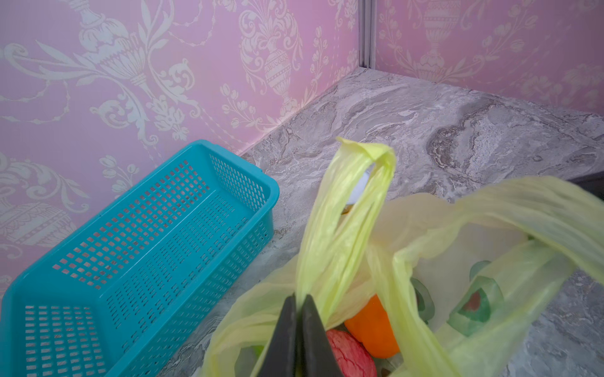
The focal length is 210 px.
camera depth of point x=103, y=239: 366 mm
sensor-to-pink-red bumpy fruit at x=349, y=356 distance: 198 mm
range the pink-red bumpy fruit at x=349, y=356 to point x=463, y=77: 653 mm
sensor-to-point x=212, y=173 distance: 455 mm
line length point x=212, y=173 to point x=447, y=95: 561 mm
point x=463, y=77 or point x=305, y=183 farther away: Point x=463, y=77
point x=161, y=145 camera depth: 445 mm
